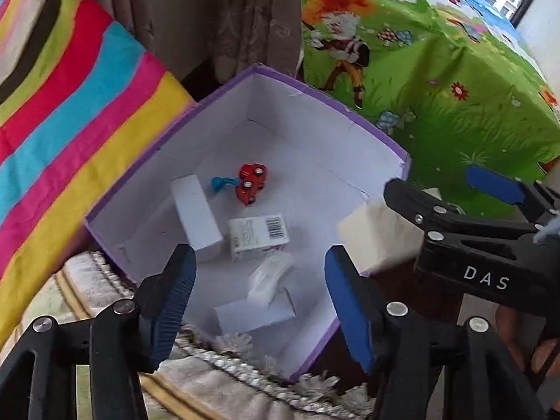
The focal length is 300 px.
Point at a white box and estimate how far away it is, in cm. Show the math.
Position in the image: (201, 229)
Opposite edges: (181, 224), (211, 211)
Apparent size = √((211 - 181)² + (224 - 211)²) = 33 px
Actual size ≈ 3.5 cm
Distance from the camera = focal length × actual size / apparent size = 300 × 3.5 / 33 = 31.8 cm
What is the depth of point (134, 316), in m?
0.073
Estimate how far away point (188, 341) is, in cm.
18.0
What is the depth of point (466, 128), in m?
0.477
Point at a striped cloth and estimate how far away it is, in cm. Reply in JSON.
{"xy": [23, 100], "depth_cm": 30.9}
